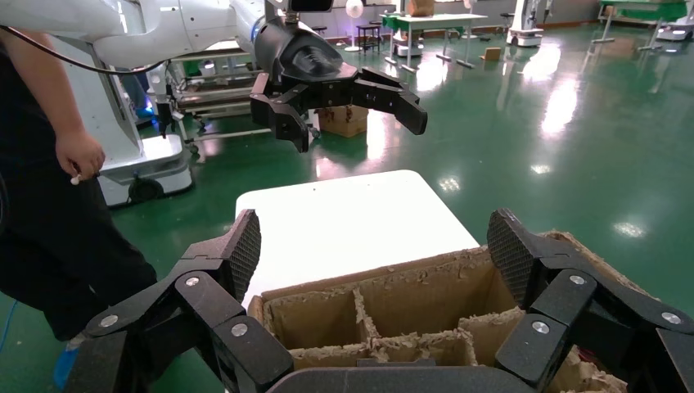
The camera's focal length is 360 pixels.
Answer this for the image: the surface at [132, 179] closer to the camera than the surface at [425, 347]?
no
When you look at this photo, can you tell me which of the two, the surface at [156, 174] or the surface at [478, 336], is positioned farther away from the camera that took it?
surface at [156, 174]
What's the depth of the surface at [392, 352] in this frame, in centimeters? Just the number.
33.2
